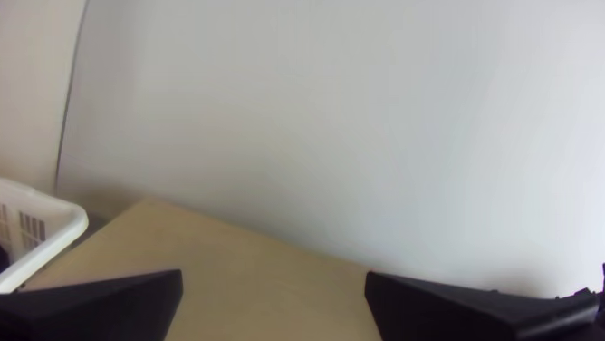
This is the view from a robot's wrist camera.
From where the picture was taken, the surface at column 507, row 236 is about 66 cm away.
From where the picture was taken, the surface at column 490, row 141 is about 61 cm away.
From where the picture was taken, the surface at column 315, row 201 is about 65 cm away.
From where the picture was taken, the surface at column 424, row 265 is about 68 cm away.
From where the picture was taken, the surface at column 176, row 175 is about 66 cm away.
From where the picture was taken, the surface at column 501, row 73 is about 57 cm away.
